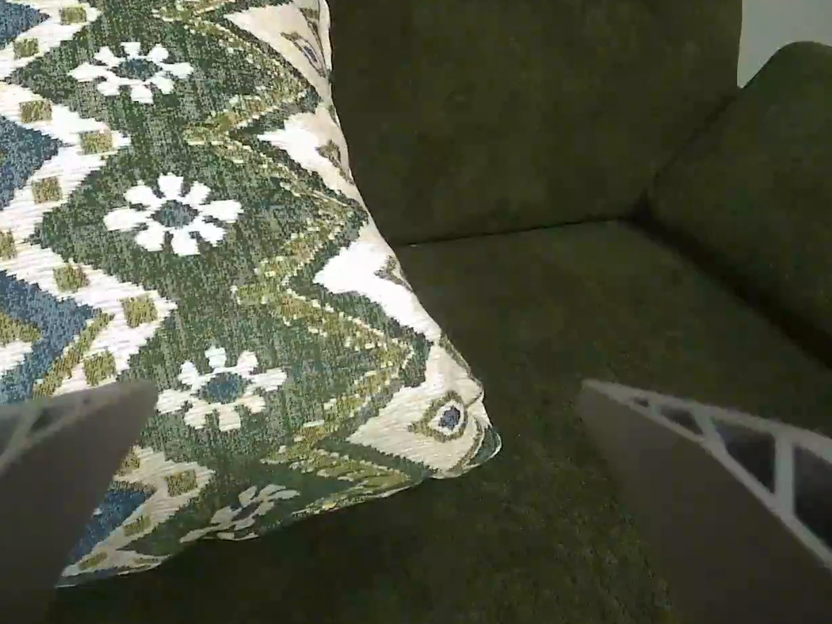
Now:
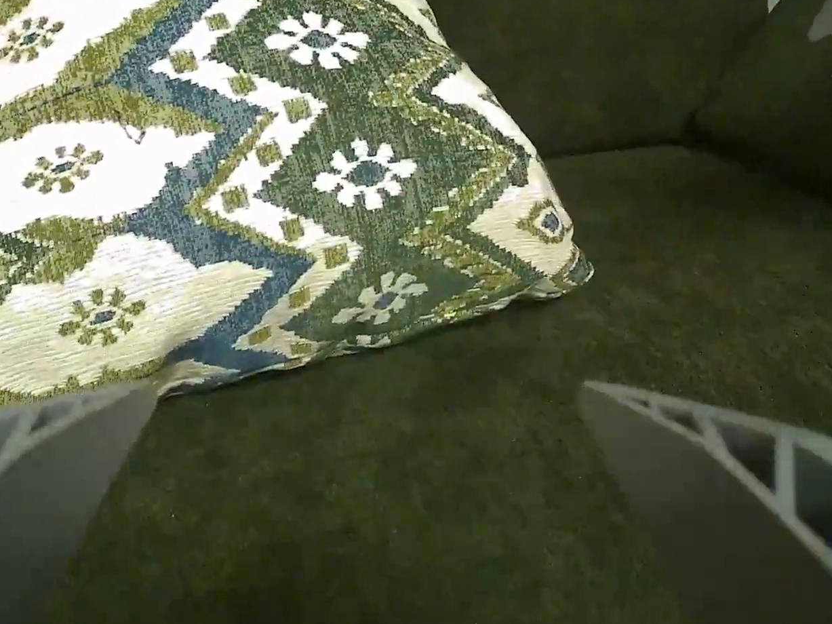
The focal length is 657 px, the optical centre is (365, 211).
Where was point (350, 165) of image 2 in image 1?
[203, 378]
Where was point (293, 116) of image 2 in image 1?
[134, 319]
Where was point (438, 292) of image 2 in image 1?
[312, 494]
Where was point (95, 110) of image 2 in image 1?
out of view
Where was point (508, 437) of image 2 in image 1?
out of view
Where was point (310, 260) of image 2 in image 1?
[148, 491]
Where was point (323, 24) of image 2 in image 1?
[184, 190]
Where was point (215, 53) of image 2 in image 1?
[39, 235]
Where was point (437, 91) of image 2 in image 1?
[321, 277]
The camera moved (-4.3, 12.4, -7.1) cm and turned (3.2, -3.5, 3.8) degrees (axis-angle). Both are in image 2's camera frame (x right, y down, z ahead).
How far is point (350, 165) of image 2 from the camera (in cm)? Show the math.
Match in image 1: (203, 378)
Lens distortion: small
With the camera's turn undone = (203, 378) rotated by (-3.2, 3.5, -3.8) degrees = (255, 424)
Shift in y = 424 − 165 = 259 px
Pixels from centre = 424 − 211 = 213 px
Depth = (focal length × move down − pixels from centre × move ahead) ÷ shift = (657 × 12.4 − 213 × (-7.1)) ÷ 259 = (8146.8 − (-1512.3)) ÷ 259 = 9659.1 ÷ 259 = 37.3 cm
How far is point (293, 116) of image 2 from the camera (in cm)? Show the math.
Match in image 1: (134, 319)
Lens distortion: small
With the camera's turn undone = (134, 319) rotated by (-3.2, 3.5, -3.8) degrees = (185, 368)
Shift in y = 368 − 116 = 252 px
Pixels from centre = 368 − 211 = 157 px
Depth = (focal length × move down − pixels from centre × move ahead) ÷ shift = (657 × 12.4 − 157 × (-7.1)) ÷ 252 = (8146.8 − (-1114.7)) ÷ 252 = 9261.5 ÷ 252 = 36.8 cm
